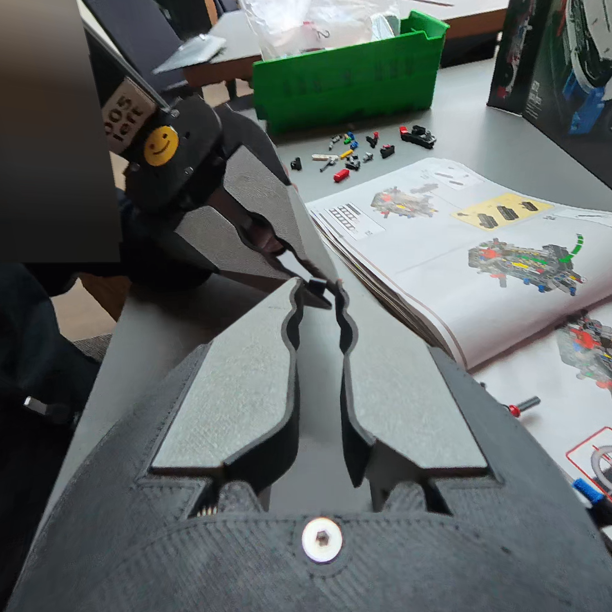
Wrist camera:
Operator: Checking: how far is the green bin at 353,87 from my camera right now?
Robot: I'd say 0.511 metres.
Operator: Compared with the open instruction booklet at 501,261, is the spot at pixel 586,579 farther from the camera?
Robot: No
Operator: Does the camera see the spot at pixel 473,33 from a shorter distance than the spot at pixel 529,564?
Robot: No
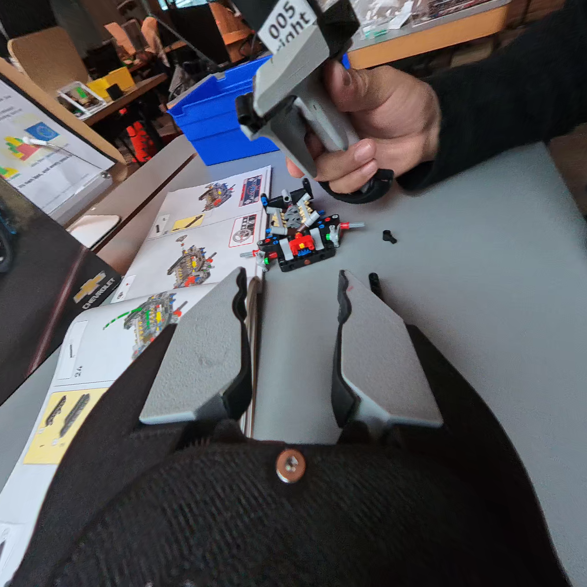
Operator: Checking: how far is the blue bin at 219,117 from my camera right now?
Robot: I'd say 0.419 metres.
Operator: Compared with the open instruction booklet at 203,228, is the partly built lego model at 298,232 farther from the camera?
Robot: No
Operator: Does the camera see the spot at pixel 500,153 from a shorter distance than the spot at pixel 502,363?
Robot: No
